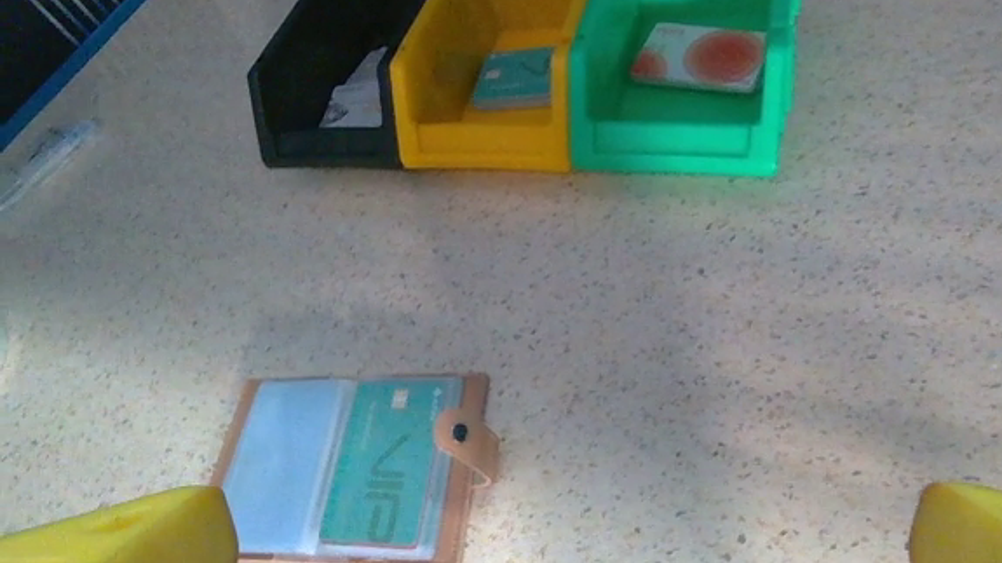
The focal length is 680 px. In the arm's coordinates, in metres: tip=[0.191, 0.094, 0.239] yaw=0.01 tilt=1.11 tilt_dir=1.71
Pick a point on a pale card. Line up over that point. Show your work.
Pale card: pixel (697, 54)
Spot straight below the gripper: below the picture
Gap right in the picture ≈ 0.039 m
Gap up in the picture ≈ 0.364 m
Picture right, in the arm's axes = (cos(yaw), sin(yaw)) = (cos(0.01), sin(0.01)) = (1.000, 0.010)
Picture up, in the arm's axes = (-sin(yaw), cos(yaw)) = (-0.010, 1.000)
Move = gap right × picture right + gap up × picture up = 0.039 × (1.000, 0.010) + 0.364 × (-0.010, 1.000) = (0.035, 0.364) m
Goal = tip + move = (0.191, 0.094) + (0.035, 0.364) = (0.226, 0.458) m
Length of the move = √(0.035² + 0.364²) = 0.366 m
Lined up before the move (within 0.02 m)? 0.366 ≥ 0.02, so no
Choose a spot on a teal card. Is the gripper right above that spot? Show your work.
Teal card: pixel (387, 481)
Spot straight below the gripper: below the picture
Gap right in the picture ≈ -0.153 m
Gap up in the picture ≈ 0.093 m
Picture right, in the arm's axes = (cos(yaw), sin(yaw)) = (cos(0.01), sin(0.01)) = (1.000, 0.010)
Picture up, in the arm's axes = (-sin(yaw), cos(yaw)) = (-0.010, 1.000)
Move = gap right × picture right + gap up × picture up = -0.153 × (1.000, 0.010) + 0.093 × (-0.010, 1.000) = (-0.154, 0.091) m
Goal = tip + move = (0.191, 0.094) + (-0.154, 0.091) = (0.037, 0.185) m
Length of the move = √((-0.154)² + 0.091²) = 0.179 m
Lined up (within 0.02 m)? 0.179 ≥ 0.02, so no
